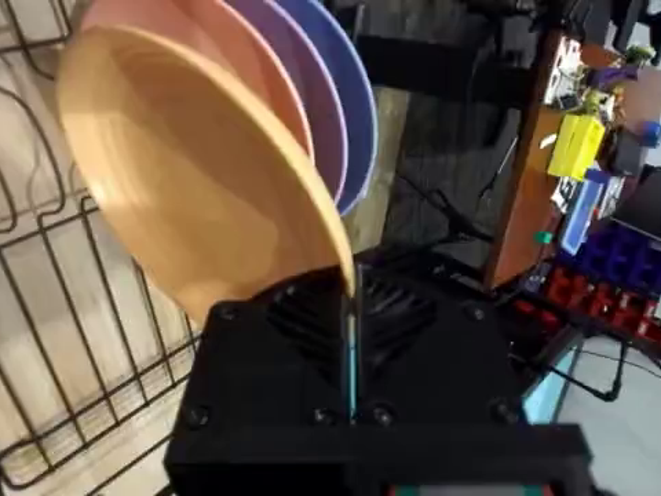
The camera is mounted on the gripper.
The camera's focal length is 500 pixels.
Which one's nearer, the point at x=464, y=313 or the point at x=332, y=407?
A: the point at x=464, y=313
B: the point at x=332, y=407
B
How far are the point at x=332, y=407 and the point at x=277, y=415 from each other?
1.4 centimeters
Looking at this photo, is the point at x=413, y=121 farther from the camera than the point at x=277, y=415?
A: Yes
B: No
A
Distance of the point at x=373, y=215 from the lens?
A: 195.0 centimeters
B: 365.1 centimeters
A
